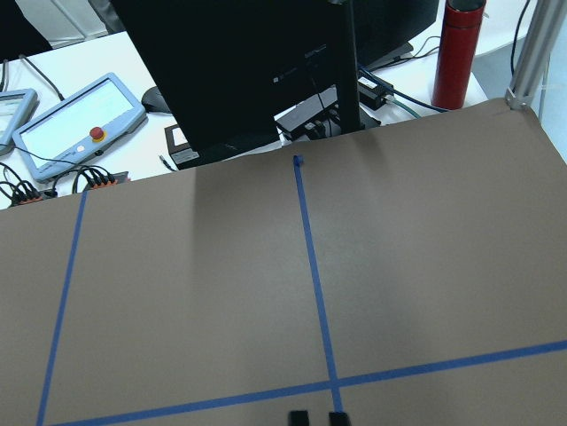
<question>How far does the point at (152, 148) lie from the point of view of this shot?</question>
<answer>Approximately 93.0 cm</answer>
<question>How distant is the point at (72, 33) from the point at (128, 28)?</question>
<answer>Approximately 204.3 cm</answer>
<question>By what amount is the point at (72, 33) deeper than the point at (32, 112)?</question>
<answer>Approximately 111.0 cm</answer>
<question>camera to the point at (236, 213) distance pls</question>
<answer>Approximately 67.1 cm</answer>
